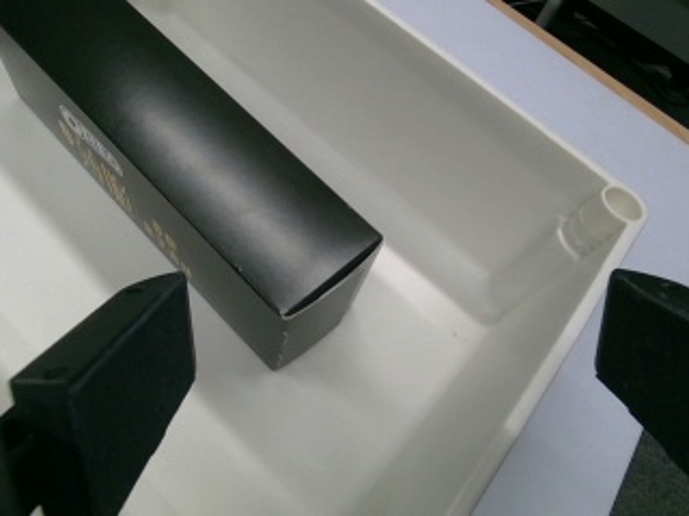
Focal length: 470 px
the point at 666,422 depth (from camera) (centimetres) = 7.5
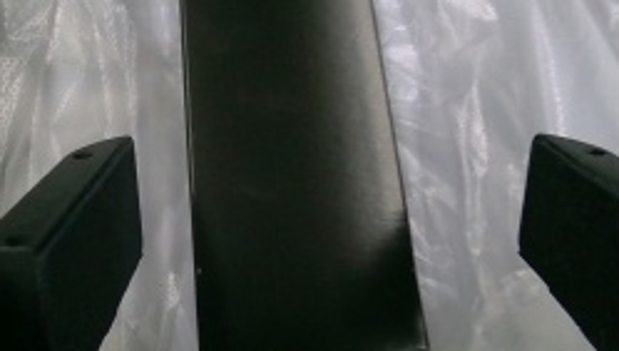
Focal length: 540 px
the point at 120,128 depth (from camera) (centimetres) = 16.2
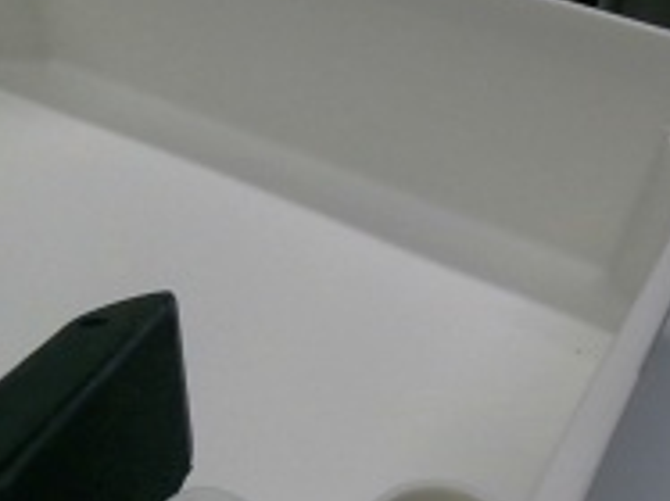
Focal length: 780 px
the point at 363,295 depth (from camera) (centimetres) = 23.5
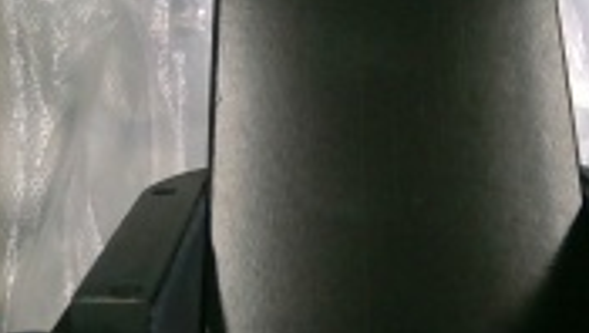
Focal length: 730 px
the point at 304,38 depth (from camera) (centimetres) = 9.7
